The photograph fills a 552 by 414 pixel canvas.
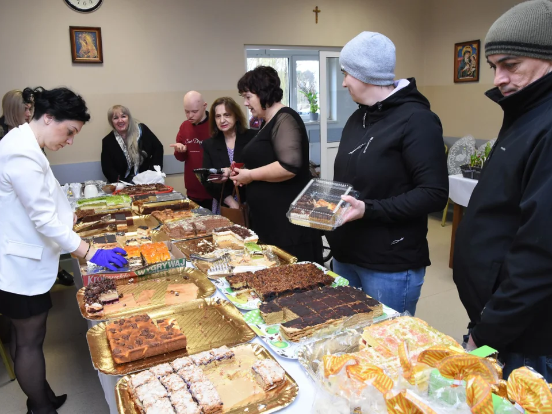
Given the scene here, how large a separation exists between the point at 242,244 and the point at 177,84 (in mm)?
3529

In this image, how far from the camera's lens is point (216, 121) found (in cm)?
337

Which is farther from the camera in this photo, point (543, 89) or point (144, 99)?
point (144, 99)

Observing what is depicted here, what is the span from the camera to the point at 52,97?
1.88m

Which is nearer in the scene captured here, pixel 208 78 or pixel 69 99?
pixel 69 99

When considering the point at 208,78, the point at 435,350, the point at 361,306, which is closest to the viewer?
the point at 435,350

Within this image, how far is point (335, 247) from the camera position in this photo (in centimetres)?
201

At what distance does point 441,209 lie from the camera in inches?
69.3

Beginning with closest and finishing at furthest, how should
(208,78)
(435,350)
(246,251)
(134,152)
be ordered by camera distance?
(435,350)
(246,251)
(134,152)
(208,78)

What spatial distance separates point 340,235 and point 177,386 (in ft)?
3.34

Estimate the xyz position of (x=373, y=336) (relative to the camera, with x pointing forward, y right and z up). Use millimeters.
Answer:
(1301, 289, -383)

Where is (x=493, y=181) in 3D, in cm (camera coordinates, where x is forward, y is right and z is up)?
(132, 65, 8)

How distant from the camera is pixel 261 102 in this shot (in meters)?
2.60

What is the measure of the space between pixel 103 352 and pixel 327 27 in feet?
18.6

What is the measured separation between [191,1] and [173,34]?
45cm

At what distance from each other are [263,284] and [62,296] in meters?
2.97

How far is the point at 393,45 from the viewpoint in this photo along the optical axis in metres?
1.80

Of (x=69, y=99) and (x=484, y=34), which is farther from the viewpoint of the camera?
(x=484, y=34)

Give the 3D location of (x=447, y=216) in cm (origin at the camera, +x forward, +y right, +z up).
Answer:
(635, 248, -14)

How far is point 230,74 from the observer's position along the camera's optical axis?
218 inches

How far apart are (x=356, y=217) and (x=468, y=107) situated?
212 inches

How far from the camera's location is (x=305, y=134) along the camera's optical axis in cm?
260

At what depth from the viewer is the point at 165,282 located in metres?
1.99
